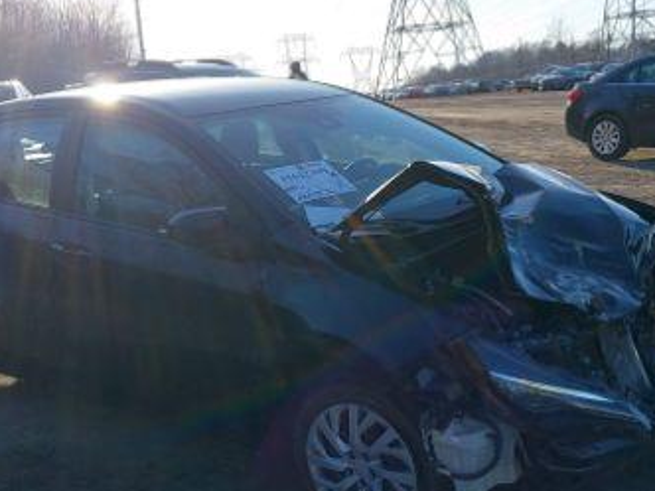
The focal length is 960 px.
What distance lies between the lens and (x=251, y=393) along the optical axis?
379 cm

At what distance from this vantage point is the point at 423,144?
476 centimetres

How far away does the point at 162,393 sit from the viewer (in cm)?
411

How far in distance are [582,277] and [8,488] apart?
102 inches

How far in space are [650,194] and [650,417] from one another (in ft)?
25.8

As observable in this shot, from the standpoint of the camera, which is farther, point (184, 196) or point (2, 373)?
point (2, 373)

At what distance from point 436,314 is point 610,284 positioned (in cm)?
76

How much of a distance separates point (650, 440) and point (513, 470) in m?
0.49

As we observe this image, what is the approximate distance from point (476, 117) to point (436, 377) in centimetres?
2384

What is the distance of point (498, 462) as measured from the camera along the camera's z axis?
3182 mm

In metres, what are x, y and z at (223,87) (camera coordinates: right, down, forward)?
(-0.50, -0.76, 4.73)

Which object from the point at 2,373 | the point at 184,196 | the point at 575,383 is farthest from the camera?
the point at 2,373

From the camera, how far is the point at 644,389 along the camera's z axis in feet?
12.0

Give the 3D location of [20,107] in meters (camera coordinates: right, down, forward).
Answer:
(-1.55, -0.69, 4.94)

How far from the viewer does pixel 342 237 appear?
143 inches

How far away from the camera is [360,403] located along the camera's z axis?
3.42 meters

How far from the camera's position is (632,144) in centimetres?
1393

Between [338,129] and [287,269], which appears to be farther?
[338,129]

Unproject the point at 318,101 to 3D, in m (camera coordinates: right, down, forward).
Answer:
(-0.04, -0.71, 4.86)

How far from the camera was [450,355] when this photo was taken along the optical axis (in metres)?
3.21

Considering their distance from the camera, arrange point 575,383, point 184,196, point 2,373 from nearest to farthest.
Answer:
point 575,383 < point 184,196 < point 2,373

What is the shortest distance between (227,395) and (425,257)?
1013 millimetres

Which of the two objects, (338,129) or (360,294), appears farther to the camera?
(338,129)
